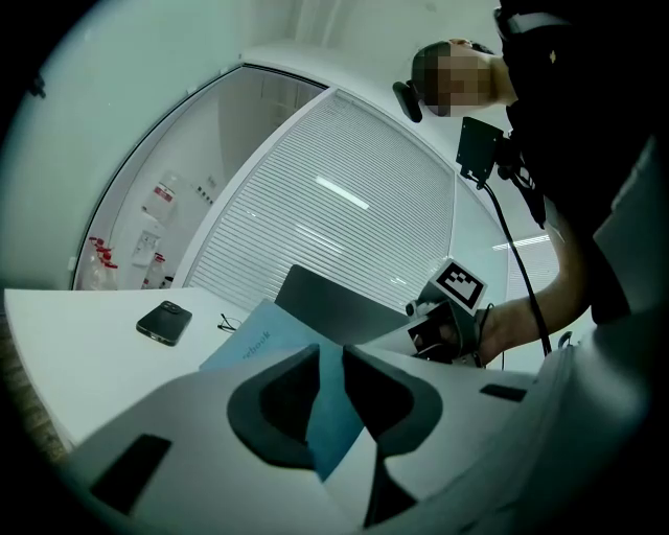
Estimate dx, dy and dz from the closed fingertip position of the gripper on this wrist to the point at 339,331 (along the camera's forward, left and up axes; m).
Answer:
(0.511, -0.019, -0.222)

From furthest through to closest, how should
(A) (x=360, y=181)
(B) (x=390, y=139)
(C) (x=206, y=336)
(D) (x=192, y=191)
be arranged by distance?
(D) (x=192, y=191) > (B) (x=390, y=139) > (A) (x=360, y=181) > (C) (x=206, y=336)

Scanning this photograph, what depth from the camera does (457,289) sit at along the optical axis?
5.71 inches

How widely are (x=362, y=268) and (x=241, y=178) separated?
2.277ft

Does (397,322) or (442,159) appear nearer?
(397,322)

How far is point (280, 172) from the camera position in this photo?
678 mm

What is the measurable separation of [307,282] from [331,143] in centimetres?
79.5

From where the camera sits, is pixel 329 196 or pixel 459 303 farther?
pixel 329 196

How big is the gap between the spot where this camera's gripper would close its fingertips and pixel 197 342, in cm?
29.1

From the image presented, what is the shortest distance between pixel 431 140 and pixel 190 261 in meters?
1.939

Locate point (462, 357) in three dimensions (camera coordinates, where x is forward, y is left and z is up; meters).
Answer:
(0.121, -0.134, -0.096)

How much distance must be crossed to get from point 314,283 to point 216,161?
228.2 centimetres

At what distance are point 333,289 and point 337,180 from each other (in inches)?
21.89

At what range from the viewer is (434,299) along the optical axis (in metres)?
0.168

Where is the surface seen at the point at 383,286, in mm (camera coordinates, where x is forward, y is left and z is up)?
(762, -252, -107)

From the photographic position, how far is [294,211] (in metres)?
0.679

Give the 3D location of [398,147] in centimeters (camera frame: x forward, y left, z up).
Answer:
(93.3, -47.7, 85.2)

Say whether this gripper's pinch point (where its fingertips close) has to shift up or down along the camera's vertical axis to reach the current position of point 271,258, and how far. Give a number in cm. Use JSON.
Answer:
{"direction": "up", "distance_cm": 8.2}

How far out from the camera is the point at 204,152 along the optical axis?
127.6cm

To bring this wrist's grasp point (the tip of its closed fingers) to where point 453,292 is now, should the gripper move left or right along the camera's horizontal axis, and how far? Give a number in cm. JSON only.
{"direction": "right", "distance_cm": 12.1}

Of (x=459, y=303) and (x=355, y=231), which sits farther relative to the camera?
(x=355, y=231)

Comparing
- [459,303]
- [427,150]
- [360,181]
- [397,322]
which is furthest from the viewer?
[427,150]

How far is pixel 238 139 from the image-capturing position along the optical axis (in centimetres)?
170.9

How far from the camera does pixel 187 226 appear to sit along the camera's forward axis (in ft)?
5.336

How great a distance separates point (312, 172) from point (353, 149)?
33.3 centimetres

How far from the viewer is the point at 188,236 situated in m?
1.734

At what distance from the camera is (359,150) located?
32.36 inches
